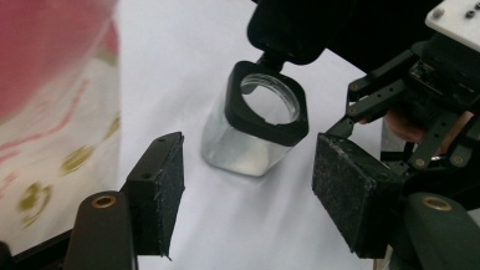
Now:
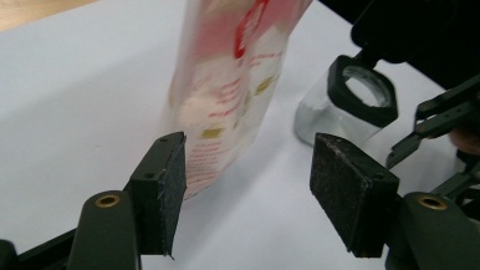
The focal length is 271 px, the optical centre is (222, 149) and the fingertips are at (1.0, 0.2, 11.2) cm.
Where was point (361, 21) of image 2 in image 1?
[257, 18]
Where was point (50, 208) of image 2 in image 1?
out of view
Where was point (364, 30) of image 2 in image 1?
[264, 28]
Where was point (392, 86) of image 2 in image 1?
[302, 92]
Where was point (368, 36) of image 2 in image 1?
[269, 35]
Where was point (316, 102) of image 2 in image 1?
[218, 121]
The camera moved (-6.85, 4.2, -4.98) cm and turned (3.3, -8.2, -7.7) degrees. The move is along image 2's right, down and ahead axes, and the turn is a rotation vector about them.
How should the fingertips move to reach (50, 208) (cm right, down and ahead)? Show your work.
Same point in image 1: out of view, so can't triangulate
Estimated depth ≈ 20.1 cm
Right of the camera = (x - centre x) * depth / focal length = (50 - 222) * 20.1 / 271 = -12.8 cm
Down from the camera = (y - centre y) * depth / focal length = (208 - 149) * 20.1 / 271 = 4.4 cm
From the fingertips = (right, down, depth) - fingertips = (-12.8, 4.4, 20.1) - (1.0, 0.2, 11.2) = (-13.8, 4.2, 8.9) cm
Is that point where the fingertips would close? no
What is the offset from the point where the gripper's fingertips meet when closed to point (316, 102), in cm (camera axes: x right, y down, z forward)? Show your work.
Same point in image 1: (218, 121)
Lens distortion: small
With the camera's turn undone = (218, 121) rotated by (-3.3, 8.2, 7.7) degrees = (260, 139)
Parallax in x = 260 - 316 = -56 px
Pixels from centre = 260 - 222 = 38 px
Depth = (focal length * move right - pixels from centre * move ahead) / parallax = (271 * (-6.85) - 38 * (-4.98)) / (-56) = (-1856.35 - (-189.24)) / (-56) = -1667.11 / (-56) = 29.8 cm
Right of the camera = (x - centre x) * depth / focal length = (316 - 222) * 29.8 / 271 = 10.3 cm
Down from the camera = (y - centre y) * depth / focal length = (102 - 149) * 29.8 / 271 = -5.2 cm
From the fingertips = (right, down, depth) - fingertips = (10.3, -5.2, 29.8) - (1.0, 0.2, 11.2) = (9.3, -5.4, 18.6) cm
Is that point where the fingertips would close? no
